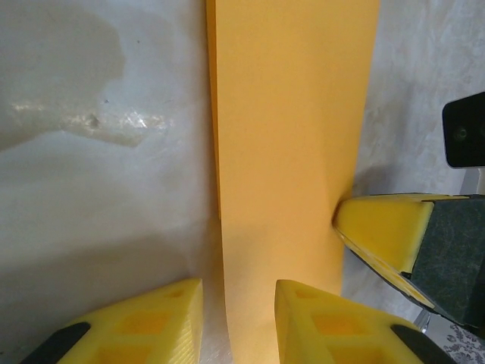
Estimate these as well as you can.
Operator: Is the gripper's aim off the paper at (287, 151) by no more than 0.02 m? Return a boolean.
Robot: false
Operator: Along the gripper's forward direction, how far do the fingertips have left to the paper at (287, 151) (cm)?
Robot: ~3.5 cm
